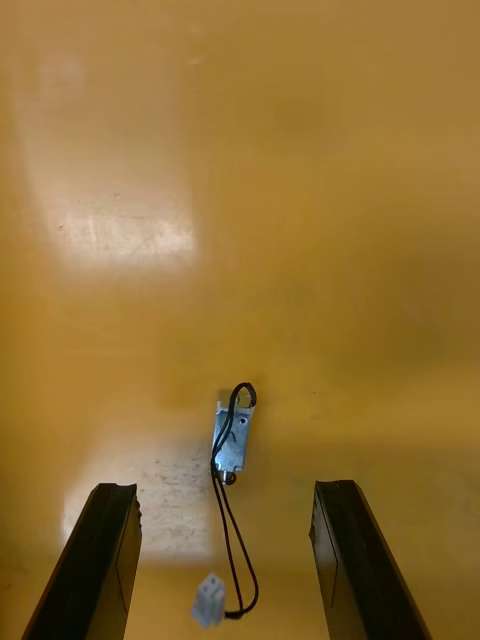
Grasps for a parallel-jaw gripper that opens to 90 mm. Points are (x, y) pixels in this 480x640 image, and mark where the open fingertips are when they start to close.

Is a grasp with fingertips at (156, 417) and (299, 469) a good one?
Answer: Yes

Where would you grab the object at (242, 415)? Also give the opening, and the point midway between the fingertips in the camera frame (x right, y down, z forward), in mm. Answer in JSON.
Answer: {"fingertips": [[180, 418], [284, 441]], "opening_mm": 33, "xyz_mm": [0, 37, 123]}

